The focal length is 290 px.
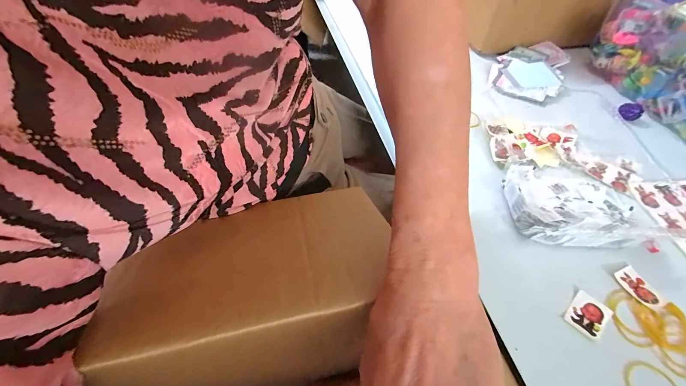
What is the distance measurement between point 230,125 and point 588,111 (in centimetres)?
54.4

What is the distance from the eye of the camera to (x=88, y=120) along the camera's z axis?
13.8 cm

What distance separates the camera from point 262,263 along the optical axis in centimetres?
23.2

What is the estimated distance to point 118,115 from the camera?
0.486 ft

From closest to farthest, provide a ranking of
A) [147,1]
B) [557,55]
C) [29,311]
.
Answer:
[29,311]
[147,1]
[557,55]

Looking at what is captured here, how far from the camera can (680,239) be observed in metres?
0.316

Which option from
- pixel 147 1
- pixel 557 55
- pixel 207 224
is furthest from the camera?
pixel 557 55

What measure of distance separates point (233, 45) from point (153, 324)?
200 millimetres

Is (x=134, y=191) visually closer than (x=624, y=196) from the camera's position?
Yes

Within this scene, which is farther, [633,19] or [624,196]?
[633,19]

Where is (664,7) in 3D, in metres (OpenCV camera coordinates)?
(0.467, -0.270, 0.418)

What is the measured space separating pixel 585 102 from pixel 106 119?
621 millimetres

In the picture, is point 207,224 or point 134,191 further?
point 207,224

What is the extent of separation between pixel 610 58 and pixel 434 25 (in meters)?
0.548

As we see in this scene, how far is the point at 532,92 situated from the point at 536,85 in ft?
0.067

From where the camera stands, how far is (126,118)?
0.153 m

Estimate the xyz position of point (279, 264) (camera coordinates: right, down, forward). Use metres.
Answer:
(-0.050, 0.057, 0.228)

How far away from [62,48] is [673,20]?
678 millimetres

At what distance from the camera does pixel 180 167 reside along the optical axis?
183mm

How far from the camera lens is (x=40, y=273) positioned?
13.1 centimetres

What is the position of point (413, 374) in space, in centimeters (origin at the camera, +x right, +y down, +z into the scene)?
(3.5, 9.0, 14.3)

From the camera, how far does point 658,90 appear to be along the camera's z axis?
1.455 ft

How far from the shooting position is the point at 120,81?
0.154 meters
